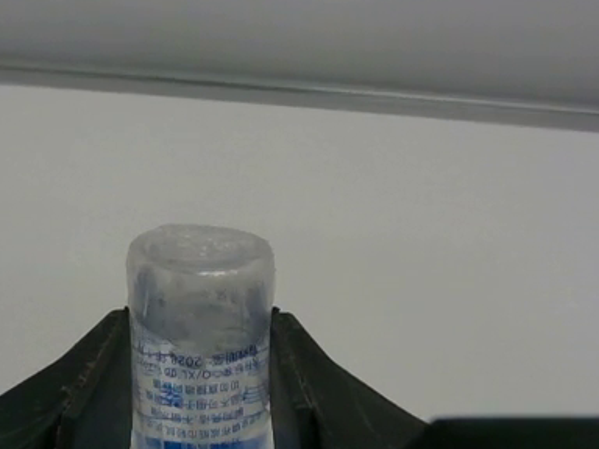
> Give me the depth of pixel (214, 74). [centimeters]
58.9 centimeters.
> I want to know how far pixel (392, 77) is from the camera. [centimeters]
58.9 centimeters.
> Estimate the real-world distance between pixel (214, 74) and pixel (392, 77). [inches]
6.6 inches.
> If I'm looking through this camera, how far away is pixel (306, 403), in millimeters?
88 millimeters.
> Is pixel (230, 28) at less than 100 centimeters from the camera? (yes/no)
Yes.
